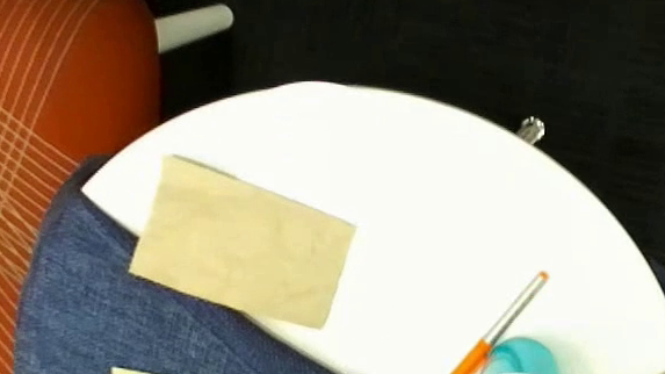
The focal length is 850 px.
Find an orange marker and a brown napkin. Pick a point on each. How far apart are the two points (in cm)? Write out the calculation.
Orange marker: at (479, 350), depth ≈ 72.2 cm
Brown napkin: at (241, 249), depth ≈ 69.9 cm
Offset across the image ≈ 21.3 cm
Depth offset = 72.2 − 69.9 = 2.3 cm
Straight-line distance = √(offset across the image² + depth offset²) = √(21.3² + 2.3²) = 21.4 cm
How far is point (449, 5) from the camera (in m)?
1.40
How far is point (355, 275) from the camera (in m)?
0.71
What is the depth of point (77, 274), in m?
0.73
